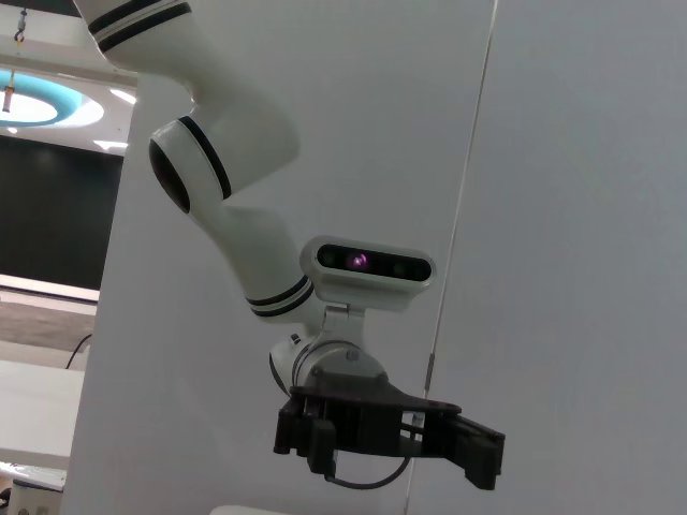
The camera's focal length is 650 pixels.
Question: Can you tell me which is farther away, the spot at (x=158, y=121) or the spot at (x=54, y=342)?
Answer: the spot at (x=54, y=342)

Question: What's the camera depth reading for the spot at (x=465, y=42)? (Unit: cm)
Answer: roughly 73.3 cm

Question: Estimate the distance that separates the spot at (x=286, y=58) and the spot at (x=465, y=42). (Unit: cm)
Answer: roughly 20.1 cm

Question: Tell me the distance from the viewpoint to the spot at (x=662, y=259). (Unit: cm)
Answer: roughly 72.7 cm

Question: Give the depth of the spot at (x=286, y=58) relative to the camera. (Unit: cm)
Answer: roughly 72.5 cm

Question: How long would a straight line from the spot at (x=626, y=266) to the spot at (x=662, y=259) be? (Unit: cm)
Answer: roughly 4.1 cm

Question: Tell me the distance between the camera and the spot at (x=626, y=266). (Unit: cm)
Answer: roughly 72.6 cm

